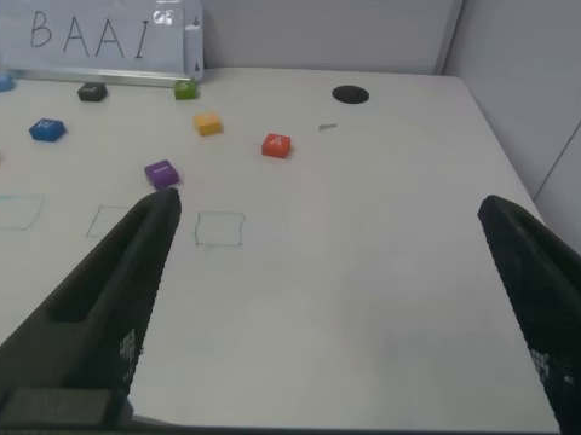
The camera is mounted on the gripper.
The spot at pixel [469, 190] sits 470 mm from the camera.
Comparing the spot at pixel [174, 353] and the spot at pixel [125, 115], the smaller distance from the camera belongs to the spot at pixel [174, 353].
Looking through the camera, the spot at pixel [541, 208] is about 475 mm away.
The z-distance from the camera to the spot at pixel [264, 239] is 410 mm.
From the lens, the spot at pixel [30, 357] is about 69 mm away.
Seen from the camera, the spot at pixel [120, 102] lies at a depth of 596 mm.
